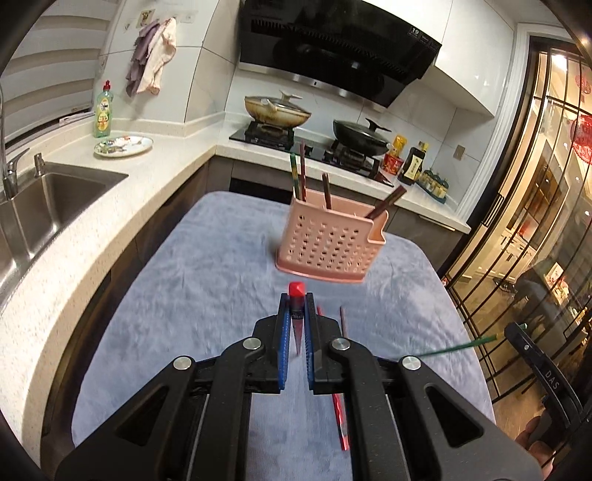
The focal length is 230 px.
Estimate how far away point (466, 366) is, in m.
0.311
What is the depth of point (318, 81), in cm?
101.4
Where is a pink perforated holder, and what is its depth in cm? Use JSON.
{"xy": [336, 244], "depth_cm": 38.1}
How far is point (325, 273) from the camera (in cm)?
42.2
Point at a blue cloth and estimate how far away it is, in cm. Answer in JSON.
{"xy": [212, 279], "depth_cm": 35.1}
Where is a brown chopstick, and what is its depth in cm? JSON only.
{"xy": [399, 191], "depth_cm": 33.1}
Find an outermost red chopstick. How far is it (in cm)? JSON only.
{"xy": [337, 398], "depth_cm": 23.9}
